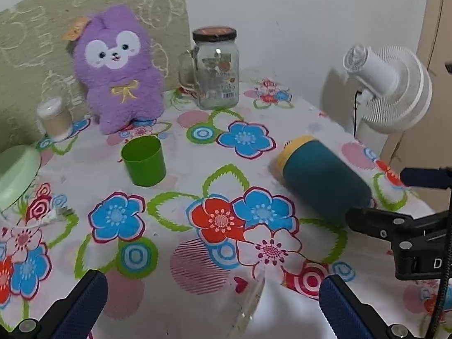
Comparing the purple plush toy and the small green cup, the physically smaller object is the small green cup.
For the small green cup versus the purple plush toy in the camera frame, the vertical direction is down.
